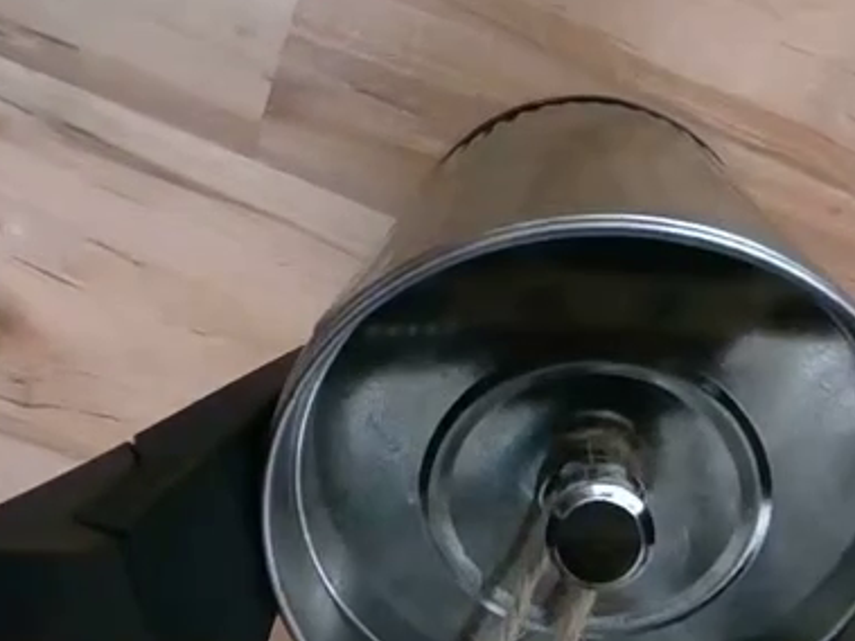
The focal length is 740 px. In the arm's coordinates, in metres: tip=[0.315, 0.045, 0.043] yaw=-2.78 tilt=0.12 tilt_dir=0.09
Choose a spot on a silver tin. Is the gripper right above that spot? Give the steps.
Silver tin: pixel (605, 450)
Where the gripper would land: (598, 372)
Offset right in the picture ≈ 0.001 m
Offset up in the picture ≈ 0.010 m, after correcting for the viewing angle (in raw pixels, the point is below the landing spot)
Picture right, in the arm's axes = (cos(yaw), sin(yaw)) = (cos(-2.78), sin(-2.78)) = (-0.935, -0.354)
Picture up, in the arm's axes = (-sin(yaw), cos(yaw)) = (0.354, -0.935)
Move = offset right × picture right + offset up × picture up = 0.001 × (-0.935, -0.354) + 0.010 × (0.354, -0.935) = (0.003, -0.010) m
Goal = tip + move = (0.315, 0.045) + (0.003, -0.010) = (0.318, 0.035) m
Length of the move = √(0.003² + (-0.010)²) = 0.010 m
Lined up (within 0.02 m)? 0.010 < 0.02, so yes
